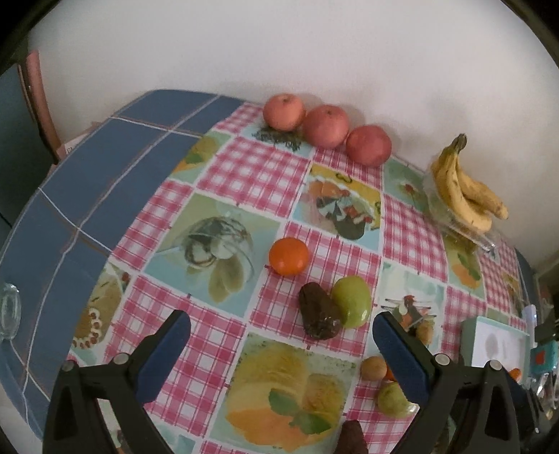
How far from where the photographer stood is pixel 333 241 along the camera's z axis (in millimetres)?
249

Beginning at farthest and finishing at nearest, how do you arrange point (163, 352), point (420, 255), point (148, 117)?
point (148, 117)
point (420, 255)
point (163, 352)

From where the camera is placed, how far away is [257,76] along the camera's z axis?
1.206ft

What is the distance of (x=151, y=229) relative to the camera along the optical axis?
220 millimetres

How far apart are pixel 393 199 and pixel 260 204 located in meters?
0.212

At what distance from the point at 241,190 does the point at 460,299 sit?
349 millimetres

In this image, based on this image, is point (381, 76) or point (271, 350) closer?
point (271, 350)

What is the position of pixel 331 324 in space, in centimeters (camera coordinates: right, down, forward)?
(4.4, 8.1, 16.8)

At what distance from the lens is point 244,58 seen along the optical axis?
1.121 feet

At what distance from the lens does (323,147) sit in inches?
13.41

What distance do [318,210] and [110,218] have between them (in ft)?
0.869

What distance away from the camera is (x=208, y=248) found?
220mm

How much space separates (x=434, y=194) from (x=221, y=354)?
0.354m

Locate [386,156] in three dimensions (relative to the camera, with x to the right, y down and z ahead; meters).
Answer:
(0.173, -0.118, 0.318)

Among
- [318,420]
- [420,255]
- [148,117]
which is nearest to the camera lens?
[318,420]

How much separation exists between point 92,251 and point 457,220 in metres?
0.492

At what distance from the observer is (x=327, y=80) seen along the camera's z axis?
33.7 cm

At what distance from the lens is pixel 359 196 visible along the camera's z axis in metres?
0.296

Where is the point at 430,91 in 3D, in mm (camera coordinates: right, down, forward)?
(266, -251, 271)

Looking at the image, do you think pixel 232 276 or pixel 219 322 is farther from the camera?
pixel 232 276

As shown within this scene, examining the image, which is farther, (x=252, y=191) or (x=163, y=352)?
(x=252, y=191)

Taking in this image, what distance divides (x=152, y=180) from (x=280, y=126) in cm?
21.6

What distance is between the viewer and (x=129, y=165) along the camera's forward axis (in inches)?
10.52
